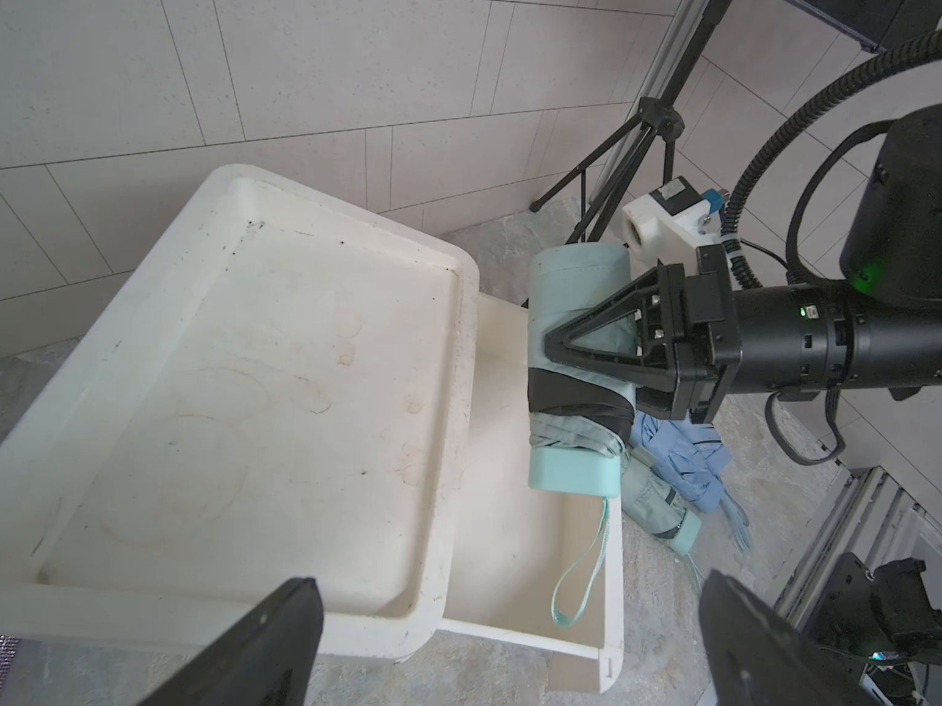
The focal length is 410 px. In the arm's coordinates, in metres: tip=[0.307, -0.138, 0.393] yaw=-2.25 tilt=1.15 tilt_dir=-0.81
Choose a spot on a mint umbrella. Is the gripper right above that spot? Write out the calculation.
Mint umbrella: pixel (568, 279)
Going straight down, the gripper lands at: (401, 673)
Gap right in the image ≈ 0.059 m
Gap up in the image ≈ 0.191 m
Image right, in the arm's axes = (cos(yaw), sin(yaw)) = (cos(-2.25), sin(-2.25)) = (-0.628, -0.778)
Image up, in the arm's axes = (-sin(yaw), cos(yaw)) = (0.778, -0.628)
Move = gap right * image right + gap up * image up = 0.059 * (-0.628, -0.778) + 0.191 * (0.778, -0.628) = (0.112, -0.166) m
Goal = tip + move = (0.307, -0.138) + (0.112, -0.166) = (0.419, -0.304) m
Length of the move = sqrt(0.112^2 + (-0.166)^2) = 0.200 m
Lined up (within 0.02 m)? 0.200 >= 0.02, so no
